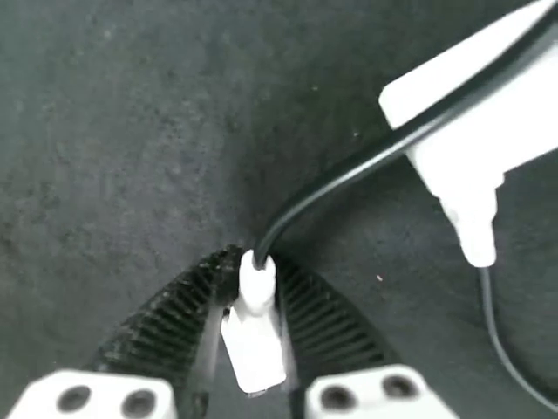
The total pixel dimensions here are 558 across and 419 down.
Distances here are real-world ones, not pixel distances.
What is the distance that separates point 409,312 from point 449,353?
1.07 inches

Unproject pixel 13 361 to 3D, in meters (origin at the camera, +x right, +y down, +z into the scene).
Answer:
(-0.104, 0.063, 0.157)

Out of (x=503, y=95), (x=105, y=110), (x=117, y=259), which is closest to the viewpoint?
(x=503, y=95)

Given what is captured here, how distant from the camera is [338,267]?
5.18 inches

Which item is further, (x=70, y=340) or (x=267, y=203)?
(x=70, y=340)

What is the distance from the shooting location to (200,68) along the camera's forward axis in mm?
102

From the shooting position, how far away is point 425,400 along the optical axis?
73 millimetres

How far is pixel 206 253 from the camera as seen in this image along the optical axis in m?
0.130

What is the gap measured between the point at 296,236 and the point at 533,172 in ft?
0.231

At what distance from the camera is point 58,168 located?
0.116 meters

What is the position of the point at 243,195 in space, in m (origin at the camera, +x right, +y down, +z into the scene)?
(-0.009, -0.003, 0.119)

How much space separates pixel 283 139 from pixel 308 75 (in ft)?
0.060

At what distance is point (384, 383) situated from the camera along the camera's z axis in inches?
3.04

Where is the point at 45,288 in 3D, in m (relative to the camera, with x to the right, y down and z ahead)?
(-0.079, 0.029, 0.138)

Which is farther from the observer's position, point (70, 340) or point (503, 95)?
point (70, 340)

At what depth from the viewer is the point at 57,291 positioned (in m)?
0.139

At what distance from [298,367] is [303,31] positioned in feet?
0.255

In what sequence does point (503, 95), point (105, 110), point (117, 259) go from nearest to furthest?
point (503, 95) < point (105, 110) < point (117, 259)

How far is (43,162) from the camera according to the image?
4.55 inches

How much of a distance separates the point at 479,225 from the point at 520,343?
70 millimetres

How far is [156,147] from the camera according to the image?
112 mm

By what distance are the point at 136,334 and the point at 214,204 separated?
4.5 centimetres

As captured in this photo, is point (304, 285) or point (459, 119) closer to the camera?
point (459, 119)
